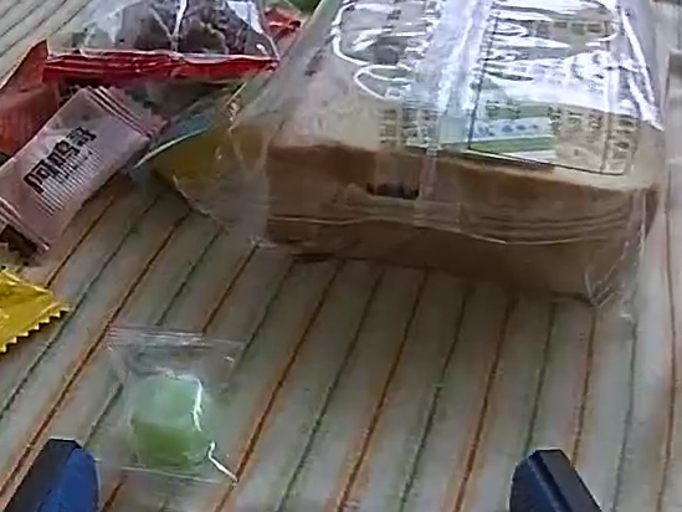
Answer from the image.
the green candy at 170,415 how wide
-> 15 mm
